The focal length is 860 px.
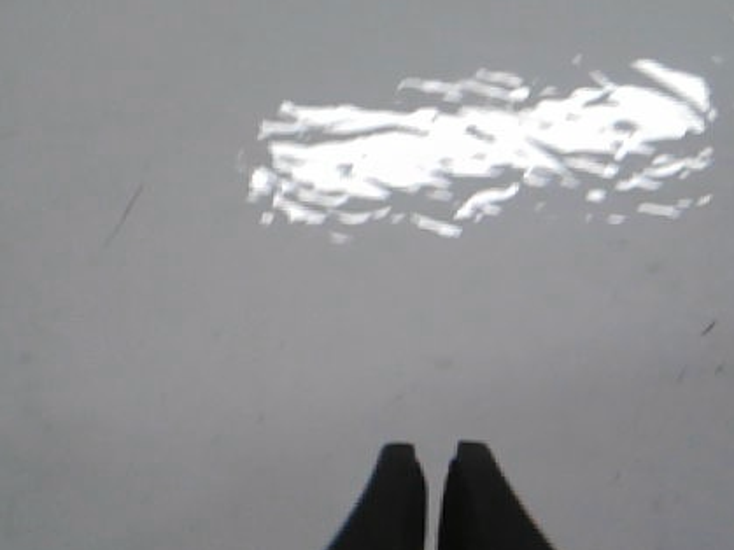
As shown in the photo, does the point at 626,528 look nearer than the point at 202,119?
Yes

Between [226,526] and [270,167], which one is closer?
[226,526]

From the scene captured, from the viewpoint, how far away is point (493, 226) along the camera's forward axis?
0.701 ft

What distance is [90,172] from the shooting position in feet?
0.697

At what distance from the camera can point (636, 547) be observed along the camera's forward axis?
18.9cm

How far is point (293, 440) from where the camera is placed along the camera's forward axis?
19.2cm

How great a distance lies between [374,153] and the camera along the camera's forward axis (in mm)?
219

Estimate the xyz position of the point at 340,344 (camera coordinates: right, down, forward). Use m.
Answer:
(-0.006, 0.016, 0.201)

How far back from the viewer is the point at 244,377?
0.197 m

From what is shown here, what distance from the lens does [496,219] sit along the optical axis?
0.703 feet

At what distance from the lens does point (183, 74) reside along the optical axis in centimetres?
22.3

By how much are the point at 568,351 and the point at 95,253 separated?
11.3 cm

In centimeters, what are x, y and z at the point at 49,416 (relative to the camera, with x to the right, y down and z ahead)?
(-6.7, 3.0, 19.1)

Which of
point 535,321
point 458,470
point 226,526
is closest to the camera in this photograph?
point 458,470

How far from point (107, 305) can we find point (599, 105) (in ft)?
0.441

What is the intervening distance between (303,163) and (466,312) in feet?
0.181

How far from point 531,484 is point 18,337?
0.118 metres

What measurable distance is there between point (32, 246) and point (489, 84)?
0.119m

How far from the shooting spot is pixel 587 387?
0.201 metres

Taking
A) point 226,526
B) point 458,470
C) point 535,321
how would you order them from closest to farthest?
point 458,470, point 226,526, point 535,321

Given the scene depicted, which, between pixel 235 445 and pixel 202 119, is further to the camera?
pixel 202 119

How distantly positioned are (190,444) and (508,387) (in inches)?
2.84

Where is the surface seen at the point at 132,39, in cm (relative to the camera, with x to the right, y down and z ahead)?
(-5.9, -6.0, 22.6)
